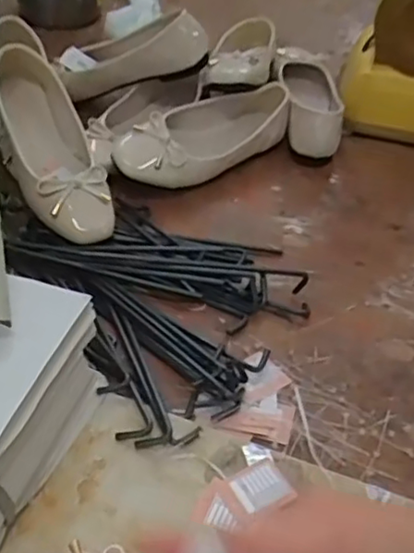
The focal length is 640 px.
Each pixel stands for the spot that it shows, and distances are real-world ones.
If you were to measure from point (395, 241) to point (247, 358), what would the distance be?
256 mm

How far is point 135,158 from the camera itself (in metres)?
0.710

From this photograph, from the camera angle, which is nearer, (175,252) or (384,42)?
(175,252)

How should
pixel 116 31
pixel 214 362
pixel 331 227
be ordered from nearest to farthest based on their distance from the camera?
pixel 214 362, pixel 331 227, pixel 116 31

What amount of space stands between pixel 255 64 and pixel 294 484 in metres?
0.508

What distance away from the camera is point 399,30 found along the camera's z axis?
30.37 inches

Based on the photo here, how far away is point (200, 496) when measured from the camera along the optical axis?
1.459 feet

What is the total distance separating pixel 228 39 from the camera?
33.74 inches

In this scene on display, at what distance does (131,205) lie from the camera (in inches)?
28.02

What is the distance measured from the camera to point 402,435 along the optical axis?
0.510 meters

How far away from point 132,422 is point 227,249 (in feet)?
0.801

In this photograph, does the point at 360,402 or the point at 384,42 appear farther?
the point at 384,42

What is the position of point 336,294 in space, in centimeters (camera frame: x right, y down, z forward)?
(12.8, 1.9, 64.1)

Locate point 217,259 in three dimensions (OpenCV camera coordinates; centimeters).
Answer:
(1.0, -1.6, 64.2)

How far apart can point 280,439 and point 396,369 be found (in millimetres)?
137

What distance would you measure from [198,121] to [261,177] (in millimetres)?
99

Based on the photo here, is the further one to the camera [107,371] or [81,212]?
[81,212]

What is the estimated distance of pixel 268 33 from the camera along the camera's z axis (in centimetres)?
90.1

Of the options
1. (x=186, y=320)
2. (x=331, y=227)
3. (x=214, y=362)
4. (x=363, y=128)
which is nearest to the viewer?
(x=214, y=362)

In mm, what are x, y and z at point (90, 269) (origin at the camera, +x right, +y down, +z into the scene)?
(-113, -6, 612)

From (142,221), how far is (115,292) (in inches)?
4.75

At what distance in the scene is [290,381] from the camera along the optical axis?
541 millimetres

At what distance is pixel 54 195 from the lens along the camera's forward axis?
0.631m
